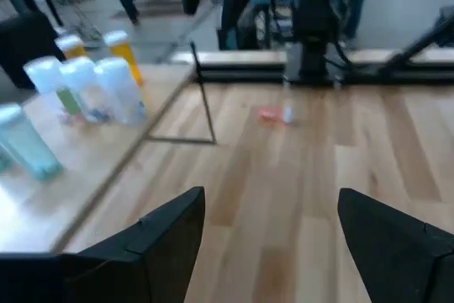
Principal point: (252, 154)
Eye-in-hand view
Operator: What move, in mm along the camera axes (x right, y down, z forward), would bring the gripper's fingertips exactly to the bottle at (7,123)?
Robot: [-195, -42, 94]
